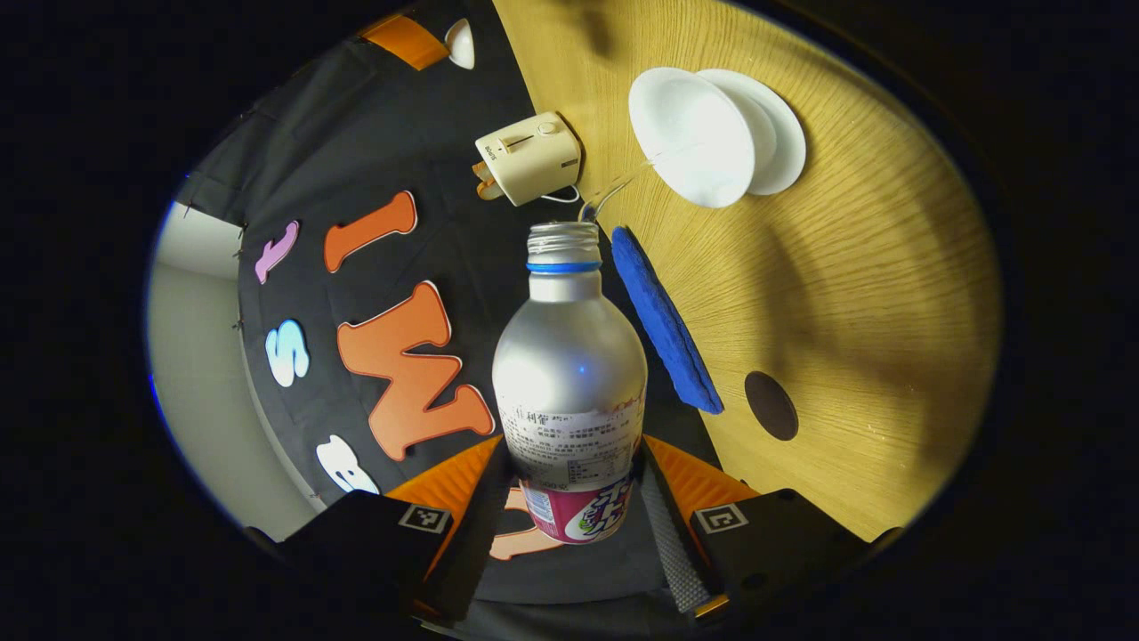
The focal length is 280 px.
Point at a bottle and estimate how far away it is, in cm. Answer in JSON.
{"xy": [571, 370], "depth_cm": 8.1}
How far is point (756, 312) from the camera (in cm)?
19.9
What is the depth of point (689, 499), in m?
0.074
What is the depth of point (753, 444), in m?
0.303
